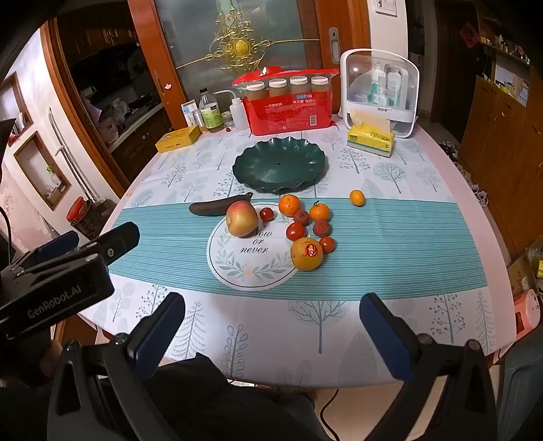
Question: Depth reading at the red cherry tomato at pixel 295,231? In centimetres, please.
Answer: 36.9 cm

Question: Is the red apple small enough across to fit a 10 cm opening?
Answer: yes

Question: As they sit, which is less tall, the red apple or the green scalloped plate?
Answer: the green scalloped plate

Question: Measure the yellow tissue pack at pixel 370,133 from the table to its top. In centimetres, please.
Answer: 8.1 cm

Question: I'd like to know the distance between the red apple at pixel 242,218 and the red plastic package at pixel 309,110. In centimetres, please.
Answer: 45.9 cm

